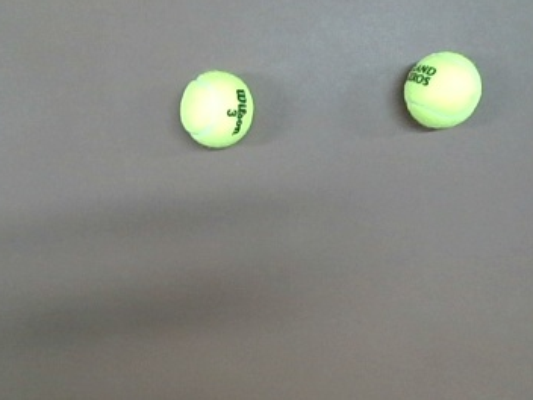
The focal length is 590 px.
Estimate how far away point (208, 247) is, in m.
0.597
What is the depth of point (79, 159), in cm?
58.4
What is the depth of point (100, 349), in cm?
61.8
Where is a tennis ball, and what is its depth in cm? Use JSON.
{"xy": [442, 90], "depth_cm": 50.8}
